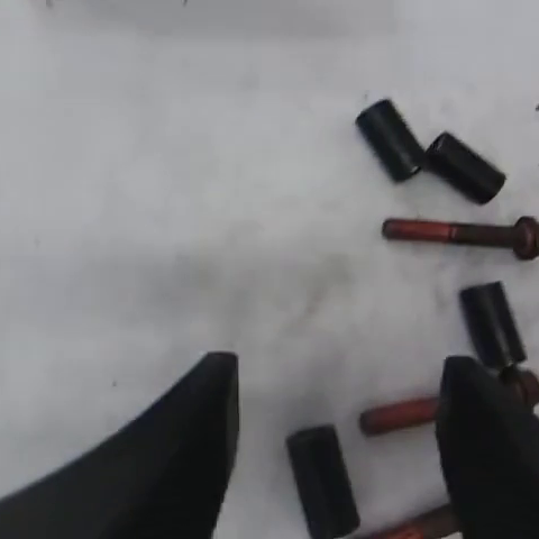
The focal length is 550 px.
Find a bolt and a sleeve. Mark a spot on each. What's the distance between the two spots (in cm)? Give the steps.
Bolt: at (468, 236), depth ≈ 23.7 cm
Sleeve: at (322, 482), depth ≈ 18.7 cm
Difference across the image ≈ 10.4 cm
Depth difference = 23.7 − 18.7 = 5.0 cm
Total distance = √(difference across the image² + depth difference²) = √(10.4² + 5.0²) = 11.5 cm
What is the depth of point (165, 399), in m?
0.093
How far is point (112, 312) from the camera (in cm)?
19.3
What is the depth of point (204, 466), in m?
0.094
